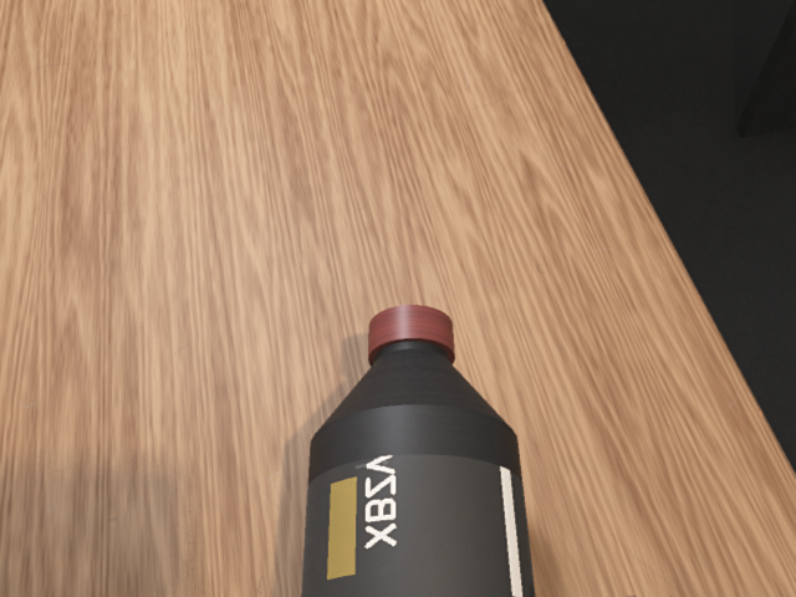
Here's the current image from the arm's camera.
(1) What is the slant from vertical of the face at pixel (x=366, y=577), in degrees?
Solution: 70°
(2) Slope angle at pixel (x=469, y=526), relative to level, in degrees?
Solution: 25°
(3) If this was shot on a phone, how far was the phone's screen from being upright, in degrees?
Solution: 57°
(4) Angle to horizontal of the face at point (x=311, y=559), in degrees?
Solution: 62°
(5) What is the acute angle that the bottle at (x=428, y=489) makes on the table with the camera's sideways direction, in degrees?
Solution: 89°
